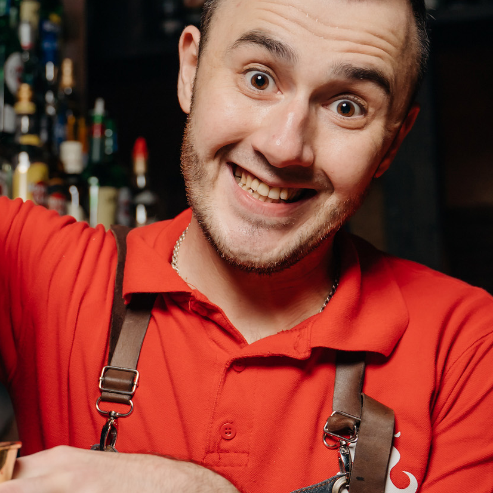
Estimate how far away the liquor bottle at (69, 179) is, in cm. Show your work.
Endpoints: (75, 139), (75, 218)
Actual size ≈ 19.5 cm
Size in the image = 218 − 139 = 79 px
Focal length ≈ 910 px
Distance = focal length × actual size ÷ size in the image = 910 × 19.5 ÷ 79 = 224.6 cm
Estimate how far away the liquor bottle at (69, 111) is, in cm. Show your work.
Endpoints: (68, 58), (59, 153)
Actual size ≈ 24.4 cm
Size in the image = √((68 − 59)² + (153 − 58)²) = 95 px
Distance = focal length × actual size ÷ size in the image = 910 × 24.4 ÷ 95 = 233.7 cm
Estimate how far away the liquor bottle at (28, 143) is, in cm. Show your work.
Endpoints: (28, 84), (25, 200)
Actual size ≈ 26.3 cm
Size in the image = √((28 − 25)² + (200 − 84)²) = 116 px
Distance = focal length × actual size ÷ size in the image = 910 × 26.3 ÷ 116 = 206.3 cm
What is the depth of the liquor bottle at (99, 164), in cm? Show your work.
Endpoints: (97, 98), (108, 228)
Actual size ≈ 34.7 cm
Size in the image = √((108 − 97)² + (228 − 98)²) = 130 px
Distance = focal length × actual size ÷ size in the image = 910 × 34.7 ÷ 130 = 242.9 cm
